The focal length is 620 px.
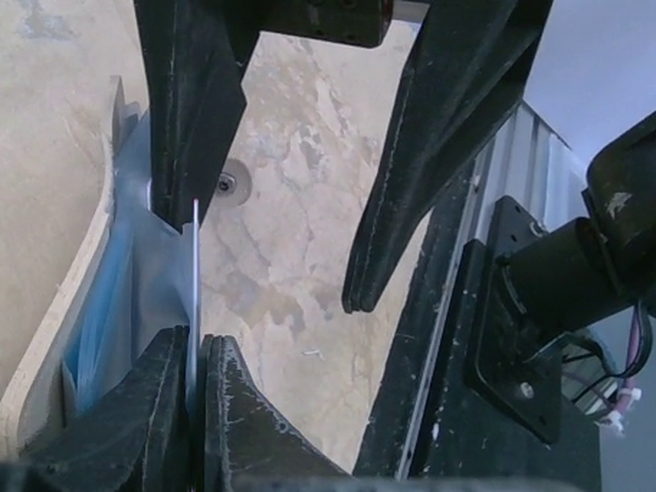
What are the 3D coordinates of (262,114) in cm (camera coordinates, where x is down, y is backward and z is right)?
(-8.0, -37.7, -4.1)

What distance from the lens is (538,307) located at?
0.417 metres

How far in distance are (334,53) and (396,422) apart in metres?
0.283

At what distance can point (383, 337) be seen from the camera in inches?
13.65

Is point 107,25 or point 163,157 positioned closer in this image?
point 163,157

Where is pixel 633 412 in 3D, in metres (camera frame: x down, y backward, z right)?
(0.118, -0.478, 0.214)

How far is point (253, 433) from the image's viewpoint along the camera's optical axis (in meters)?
0.084

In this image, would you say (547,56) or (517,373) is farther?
(547,56)

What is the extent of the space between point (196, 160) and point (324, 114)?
278mm

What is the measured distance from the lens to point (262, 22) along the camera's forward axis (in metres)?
0.185

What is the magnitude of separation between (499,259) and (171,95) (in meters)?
0.342

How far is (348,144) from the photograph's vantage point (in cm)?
42.5

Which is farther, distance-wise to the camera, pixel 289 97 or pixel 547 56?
pixel 547 56

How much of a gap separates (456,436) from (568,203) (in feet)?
1.096

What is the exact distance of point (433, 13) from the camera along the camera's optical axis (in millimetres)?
125

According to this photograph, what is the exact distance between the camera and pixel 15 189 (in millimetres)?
237

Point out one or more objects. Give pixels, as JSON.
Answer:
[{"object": "thin grey credit card", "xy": [194, 262]}]

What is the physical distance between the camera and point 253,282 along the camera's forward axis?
0.990ft
